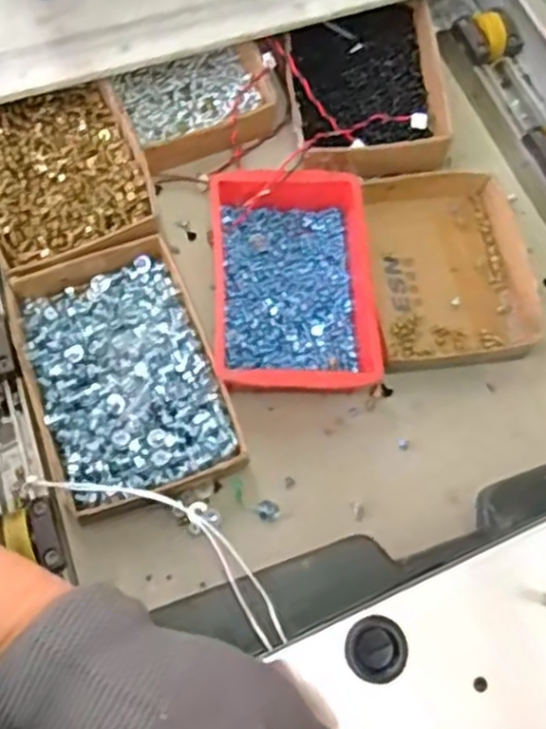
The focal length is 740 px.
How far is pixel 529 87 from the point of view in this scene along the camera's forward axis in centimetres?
74.9

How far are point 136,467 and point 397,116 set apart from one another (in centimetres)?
42.5

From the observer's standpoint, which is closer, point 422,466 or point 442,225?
point 422,466

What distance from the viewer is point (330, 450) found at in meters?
0.641

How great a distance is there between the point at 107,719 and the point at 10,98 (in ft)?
1.929

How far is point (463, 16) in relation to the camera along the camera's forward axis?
75.3 centimetres

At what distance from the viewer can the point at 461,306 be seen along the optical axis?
68.3 centimetres

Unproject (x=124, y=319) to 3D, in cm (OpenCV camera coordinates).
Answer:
(-13.0, -3.9, 64.1)

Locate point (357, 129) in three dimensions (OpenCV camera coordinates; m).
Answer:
(0.084, -0.235, 0.732)

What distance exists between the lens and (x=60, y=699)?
0.796 feet

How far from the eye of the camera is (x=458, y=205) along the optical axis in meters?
0.710

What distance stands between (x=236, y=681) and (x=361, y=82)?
64.5 centimetres

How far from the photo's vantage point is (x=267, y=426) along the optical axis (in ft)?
2.096

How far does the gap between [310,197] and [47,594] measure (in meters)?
0.498

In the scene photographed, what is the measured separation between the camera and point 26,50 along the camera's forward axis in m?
0.672

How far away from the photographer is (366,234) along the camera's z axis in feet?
2.270

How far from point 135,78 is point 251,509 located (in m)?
0.446

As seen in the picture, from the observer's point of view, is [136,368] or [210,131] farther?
[210,131]

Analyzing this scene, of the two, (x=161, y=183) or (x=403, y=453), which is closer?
(x=403, y=453)

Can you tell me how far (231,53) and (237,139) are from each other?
0.108 meters

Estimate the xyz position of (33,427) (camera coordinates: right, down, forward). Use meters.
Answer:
(-0.191, 0.050, 0.587)
